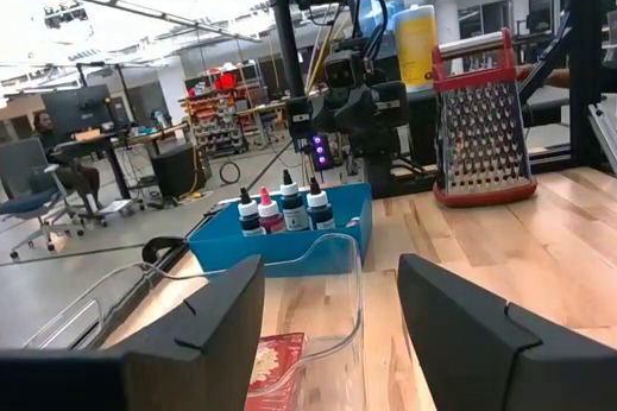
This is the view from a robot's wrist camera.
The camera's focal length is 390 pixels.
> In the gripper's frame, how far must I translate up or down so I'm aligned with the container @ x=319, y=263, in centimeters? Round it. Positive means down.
19
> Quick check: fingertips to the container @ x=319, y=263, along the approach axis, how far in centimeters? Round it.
35
